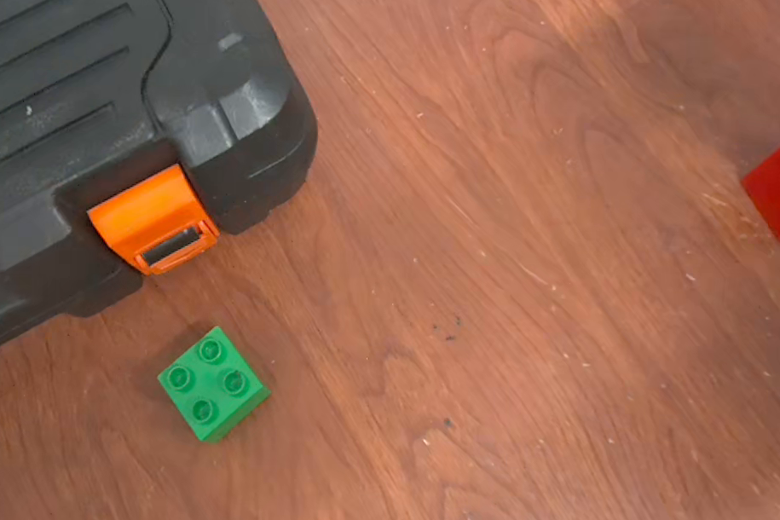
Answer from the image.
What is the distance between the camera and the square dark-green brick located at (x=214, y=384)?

0.237 m.

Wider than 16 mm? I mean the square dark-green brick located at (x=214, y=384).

Yep.

